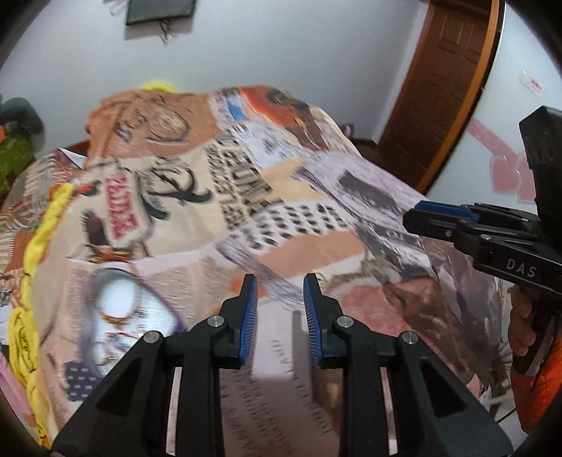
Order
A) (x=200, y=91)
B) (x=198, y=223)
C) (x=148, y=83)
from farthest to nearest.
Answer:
(x=200, y=91) > (x=148, y=83) > (x=198, y=223)

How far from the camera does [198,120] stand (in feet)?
1.819

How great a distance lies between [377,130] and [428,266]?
2250 mm

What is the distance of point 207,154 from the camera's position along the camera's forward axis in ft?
1.067

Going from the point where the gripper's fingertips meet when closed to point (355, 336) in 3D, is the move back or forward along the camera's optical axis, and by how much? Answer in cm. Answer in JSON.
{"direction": "back", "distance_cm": 6.2}

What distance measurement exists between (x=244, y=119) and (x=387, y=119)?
1856 mm

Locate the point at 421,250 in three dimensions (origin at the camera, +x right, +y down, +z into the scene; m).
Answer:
(0.179, 0.030, 0.233)

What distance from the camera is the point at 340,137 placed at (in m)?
0.614

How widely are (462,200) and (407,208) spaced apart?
0.950 meters

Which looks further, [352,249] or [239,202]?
[239,202]

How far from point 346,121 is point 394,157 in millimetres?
593

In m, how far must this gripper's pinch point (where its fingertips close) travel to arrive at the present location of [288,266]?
0.056

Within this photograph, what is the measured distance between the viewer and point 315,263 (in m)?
0.195

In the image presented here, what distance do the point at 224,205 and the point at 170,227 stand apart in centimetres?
7.5

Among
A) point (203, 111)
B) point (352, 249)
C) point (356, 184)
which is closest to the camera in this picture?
point (352, 249)

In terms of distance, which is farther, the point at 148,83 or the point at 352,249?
the point at 148,83

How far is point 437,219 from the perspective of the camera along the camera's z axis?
0.121m

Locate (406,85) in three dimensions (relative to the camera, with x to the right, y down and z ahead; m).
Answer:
(1.185, -1.345, 1.470)

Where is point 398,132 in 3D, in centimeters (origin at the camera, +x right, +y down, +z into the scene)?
(113.6, -92.3, 173.2)

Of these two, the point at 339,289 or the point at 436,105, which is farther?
the point at 436,105

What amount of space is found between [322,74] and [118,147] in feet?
5.063

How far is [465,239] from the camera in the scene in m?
0.094

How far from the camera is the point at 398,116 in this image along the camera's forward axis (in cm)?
168.6

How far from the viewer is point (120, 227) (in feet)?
0.698

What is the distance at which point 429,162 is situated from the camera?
149.2 centimetres

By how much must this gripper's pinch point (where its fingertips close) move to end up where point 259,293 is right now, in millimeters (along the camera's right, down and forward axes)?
(-17, 18, 34)

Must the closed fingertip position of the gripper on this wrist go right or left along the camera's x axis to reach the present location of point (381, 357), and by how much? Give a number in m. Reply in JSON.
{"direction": "right", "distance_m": 0.037}
